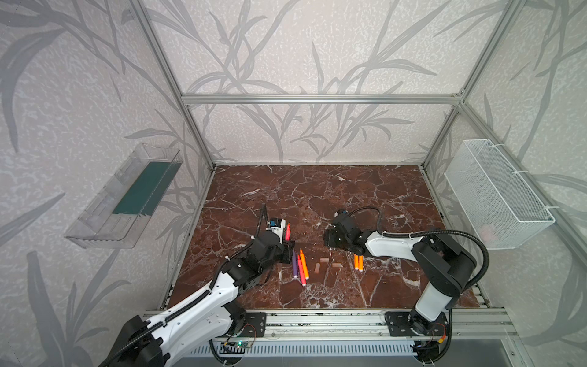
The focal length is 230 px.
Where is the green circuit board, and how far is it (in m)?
(239, 347), 0.719 m
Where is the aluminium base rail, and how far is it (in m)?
(310, 325), 0.766 m
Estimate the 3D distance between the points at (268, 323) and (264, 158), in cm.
79.7
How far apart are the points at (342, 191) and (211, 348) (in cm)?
79.5
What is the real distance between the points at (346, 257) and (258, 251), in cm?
43.6
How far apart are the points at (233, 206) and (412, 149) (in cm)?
97.6
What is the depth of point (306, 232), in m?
0.975
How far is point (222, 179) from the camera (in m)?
1.176
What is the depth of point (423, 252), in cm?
48.4
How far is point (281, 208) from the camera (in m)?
1.060
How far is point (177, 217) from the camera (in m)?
0.975
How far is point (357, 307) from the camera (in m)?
0.793
